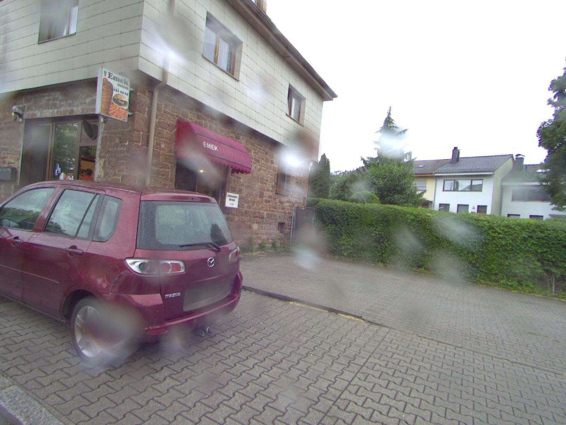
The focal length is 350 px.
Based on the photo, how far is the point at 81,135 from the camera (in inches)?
340

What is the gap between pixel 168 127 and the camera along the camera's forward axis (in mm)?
8216

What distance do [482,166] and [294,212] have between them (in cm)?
3301

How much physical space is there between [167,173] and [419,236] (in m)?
8.28

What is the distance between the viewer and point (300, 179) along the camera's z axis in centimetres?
1497

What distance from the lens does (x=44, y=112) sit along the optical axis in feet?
29.8

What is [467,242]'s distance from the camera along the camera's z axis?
1120cm

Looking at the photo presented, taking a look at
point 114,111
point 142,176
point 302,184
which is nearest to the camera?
point 114,111

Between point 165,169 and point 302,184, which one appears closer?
point 165,169

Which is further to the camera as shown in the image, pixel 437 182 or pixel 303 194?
pixel 437 182

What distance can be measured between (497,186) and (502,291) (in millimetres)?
32825

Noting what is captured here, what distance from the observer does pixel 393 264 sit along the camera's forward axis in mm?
12173

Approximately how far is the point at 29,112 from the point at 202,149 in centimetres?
528

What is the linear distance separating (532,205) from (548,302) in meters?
34.5

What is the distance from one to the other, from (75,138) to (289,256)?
294 inches

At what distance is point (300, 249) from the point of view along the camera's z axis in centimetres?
1367

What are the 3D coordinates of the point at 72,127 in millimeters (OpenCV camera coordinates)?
(-5420, -2095, 8926)

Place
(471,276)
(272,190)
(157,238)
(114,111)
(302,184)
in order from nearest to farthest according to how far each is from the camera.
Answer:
(157,238) → (114,111) → (471,276) → (272,190) → (302,184)

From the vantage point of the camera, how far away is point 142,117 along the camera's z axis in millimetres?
7551

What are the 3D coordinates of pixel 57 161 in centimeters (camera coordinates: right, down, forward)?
(-609, -132, 932)

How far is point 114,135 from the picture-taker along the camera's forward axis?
7.71m

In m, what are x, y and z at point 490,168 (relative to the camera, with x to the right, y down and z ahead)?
(21.69, -4.36, 37.07)

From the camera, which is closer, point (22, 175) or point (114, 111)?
point (114, 111)
